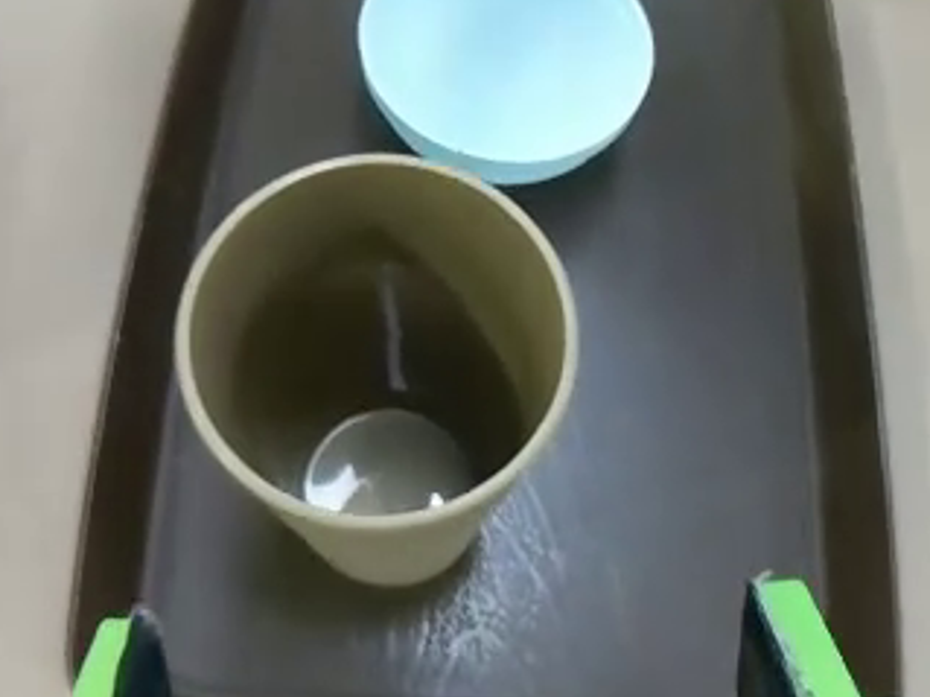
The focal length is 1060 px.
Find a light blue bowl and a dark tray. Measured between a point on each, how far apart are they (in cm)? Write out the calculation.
Light blue bowl: pixel (508, 48), depth ≈ 39.4 cm
Dark tray: pixel (715, 459), depth ≈ 39.4 cm
Offset in the image plane ≈ 17.4 cm
Depth offset = 39.4 - 39.4 = 0.0 cm
Distance = √(offset in the image plane² + depth offset²) = √(17.4² + 0.0²) = 17.4 cm
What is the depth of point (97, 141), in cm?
41.8
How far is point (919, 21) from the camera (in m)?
0.512
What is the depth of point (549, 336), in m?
0.250
